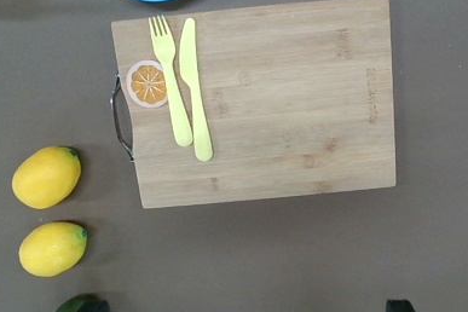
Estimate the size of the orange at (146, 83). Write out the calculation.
Actual size: about 5.5 cm
Opposite edges: (146, 61), (146, 107)
Apparent size = 107 - 61 = 46 px
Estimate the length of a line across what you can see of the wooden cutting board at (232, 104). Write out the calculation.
Actual size: about 32.3 cm
Opposite edges: (129, 114), (392, 90)
Apparent size = sqrt((392 - 129)^2 + (114 - 90)^2) = 264 px
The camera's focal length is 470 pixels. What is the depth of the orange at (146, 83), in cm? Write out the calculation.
Depth = focal length * actual size / apparent size = 470 * 5.5 / 46 = 56.2 cm
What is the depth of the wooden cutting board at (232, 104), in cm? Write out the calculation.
Depth = focal length * actual size / apparent size = 470 * 32.3 / 264 = 57.5 cm
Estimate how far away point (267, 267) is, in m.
0.64
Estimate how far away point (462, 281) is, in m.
0.65
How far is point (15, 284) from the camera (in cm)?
64.0
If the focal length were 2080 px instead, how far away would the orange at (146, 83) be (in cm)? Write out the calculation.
Depth = focal length * actual size / apparent size = 2080 * 5.5 / 46 = 248.7 cm
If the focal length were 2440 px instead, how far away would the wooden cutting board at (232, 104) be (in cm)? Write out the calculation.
Depth = focal length * actual size / apparent size = 2440 * 32.3 / 264 = 298.5 cm
